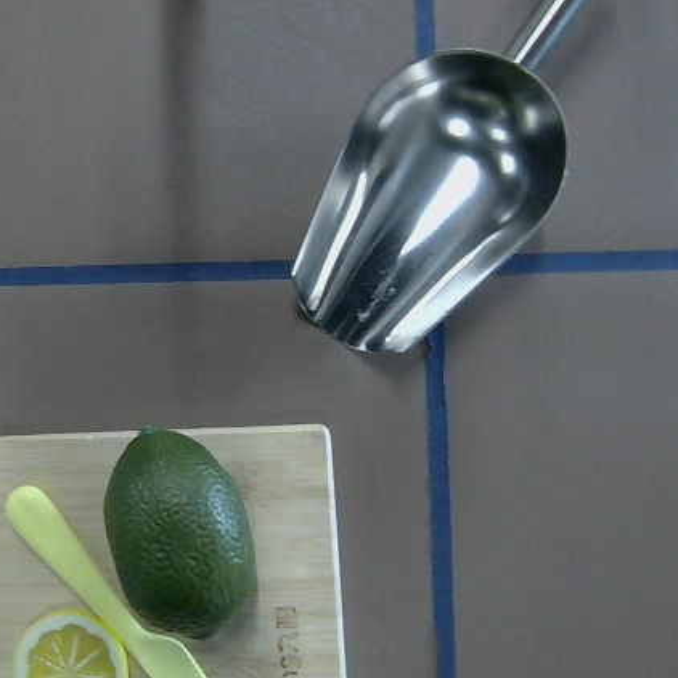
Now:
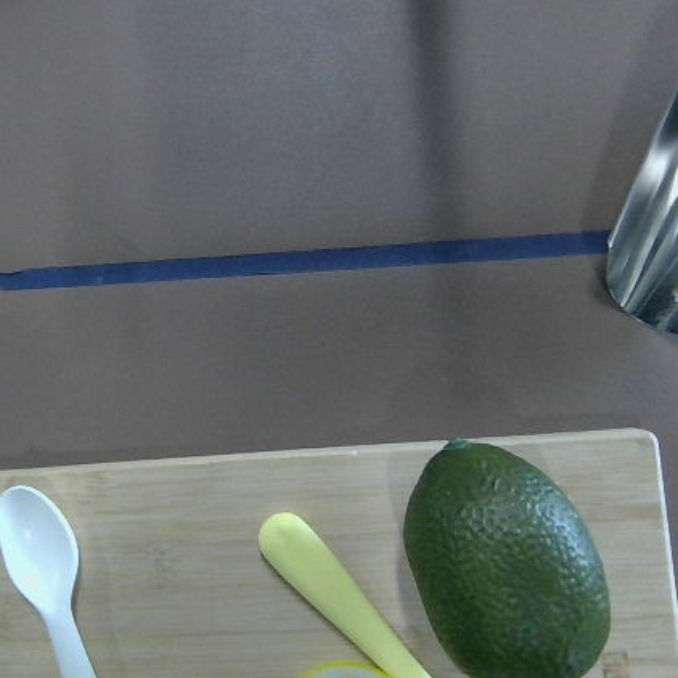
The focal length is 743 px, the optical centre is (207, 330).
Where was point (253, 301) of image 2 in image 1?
[24, 307]
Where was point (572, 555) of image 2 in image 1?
[210, 519]
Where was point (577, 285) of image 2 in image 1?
[284, 303]
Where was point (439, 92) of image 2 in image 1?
[184, 138]
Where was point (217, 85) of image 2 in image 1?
[4, 122]
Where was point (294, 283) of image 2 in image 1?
[59, 293]
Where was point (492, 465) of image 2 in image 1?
[164, 447]
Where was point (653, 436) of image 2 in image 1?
[326, 430]
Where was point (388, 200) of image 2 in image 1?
[138, 226]
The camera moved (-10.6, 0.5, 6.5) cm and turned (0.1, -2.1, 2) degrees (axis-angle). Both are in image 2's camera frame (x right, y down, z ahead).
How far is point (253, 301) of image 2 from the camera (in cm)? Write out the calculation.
In image 1: (24, 307)
Lens distortion: small
With the camera's turn undone = (24, 307) rotated by (-0.1, 2.1, -2) degrees = (52, 314)
Shift in x = 52 - 253 = -201 px
Pixels from centre = 52 - 207 = -155 px
Depth = (focal length * move right - pixels from centre * move ahead) / shift = (743 * (-10.6) - (-155) * 6.5) / (-201) = (-7875.8 - (-1007.5)) / (-201) = -6868.3 / (-201) = 34.2 cm
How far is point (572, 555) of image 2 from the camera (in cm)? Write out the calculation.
In image 1: (210, 519)
Lens distortion: small
With the camera's turn undone = (210, 519) rotated by (-0.1, 2.1, -2) degrees = (244, 520)
Shift in x = 244 - 572 = -328 px
Pixels from centre = 244 - 207 = 37 px
Depth = (focal length * move right - pixels from centre * move ahead) / shift = (743 * (-10.6) - 37 * 6.5) / (-328) = (-7875.8 - 240.5) / (-328) = -8116.3 / (-328) = 24.7 cm
